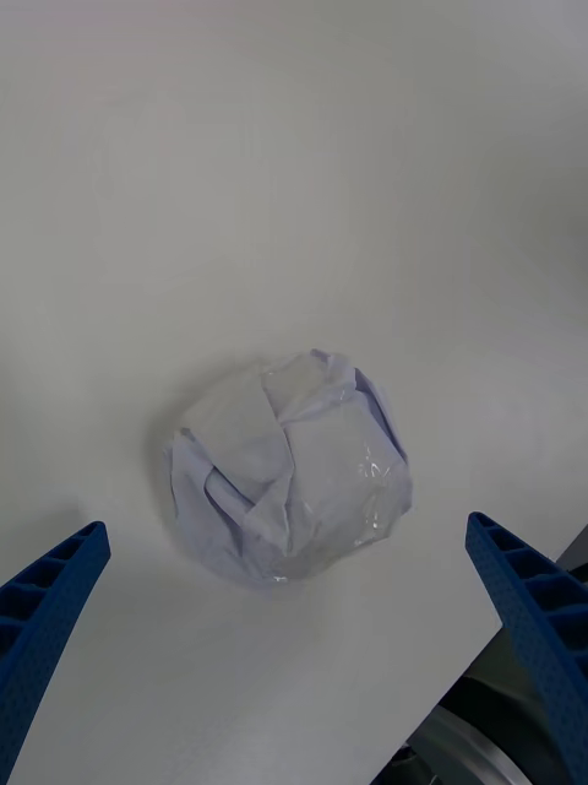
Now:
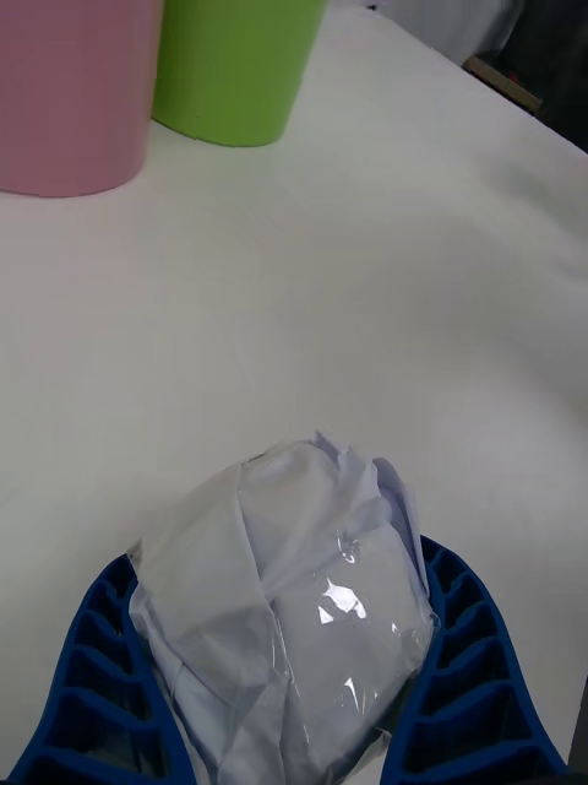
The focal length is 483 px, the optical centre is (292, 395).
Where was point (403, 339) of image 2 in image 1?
[483, 209]
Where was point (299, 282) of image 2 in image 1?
[391, 108]
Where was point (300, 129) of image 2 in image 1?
out of view
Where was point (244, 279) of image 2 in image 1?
[332, 82]
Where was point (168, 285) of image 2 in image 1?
[246, 60]
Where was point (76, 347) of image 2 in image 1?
[129, 94]
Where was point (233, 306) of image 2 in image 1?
[311, 108]
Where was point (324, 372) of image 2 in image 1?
[386, 213]
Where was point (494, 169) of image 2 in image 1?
out of view
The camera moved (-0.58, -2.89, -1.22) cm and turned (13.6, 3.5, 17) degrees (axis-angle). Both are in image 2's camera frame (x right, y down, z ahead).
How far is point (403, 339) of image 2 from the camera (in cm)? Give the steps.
Same point in image 1: (483, 209)
Lens distortion: small
With the camera's turn undone = (483, 209) rotated by (-13.6, -3.5, -17) degrees = (397, 294)
Parallax in y = 294 - 339 = -45 px
Pixels from centre = 294 - 395 = -101 px
Depth = (focal length × move down - pixels from centre × move ahead) / parallax = (483 × (-2.89) - (-101) × (-1.22)) / (-45) = (-1395.87 - 123.22) / (-45) = -1519.09 / (-45) = 33.8 cm
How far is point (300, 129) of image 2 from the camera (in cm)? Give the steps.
Same point in image 1: out of view, so can't triangulate
Estimated depth ≈ 45.8 cm
